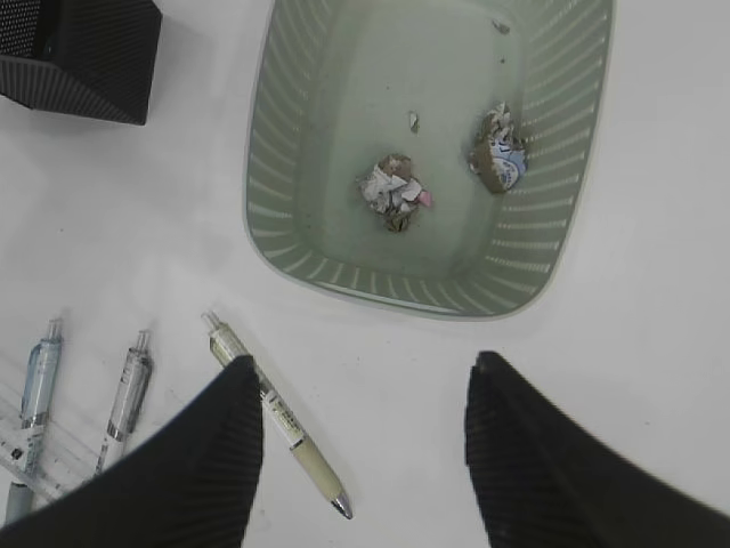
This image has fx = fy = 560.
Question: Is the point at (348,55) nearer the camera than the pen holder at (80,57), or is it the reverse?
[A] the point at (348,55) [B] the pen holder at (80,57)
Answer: [B] the pen holder at (80,57)

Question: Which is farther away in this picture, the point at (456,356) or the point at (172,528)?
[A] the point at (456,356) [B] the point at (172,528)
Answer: [A] the point at (456,356)

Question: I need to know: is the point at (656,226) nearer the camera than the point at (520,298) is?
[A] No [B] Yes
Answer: [A] No

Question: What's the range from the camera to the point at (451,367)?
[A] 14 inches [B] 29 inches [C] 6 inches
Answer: [A] 14 inches

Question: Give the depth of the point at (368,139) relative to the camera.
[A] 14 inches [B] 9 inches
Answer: [A] 14 inches

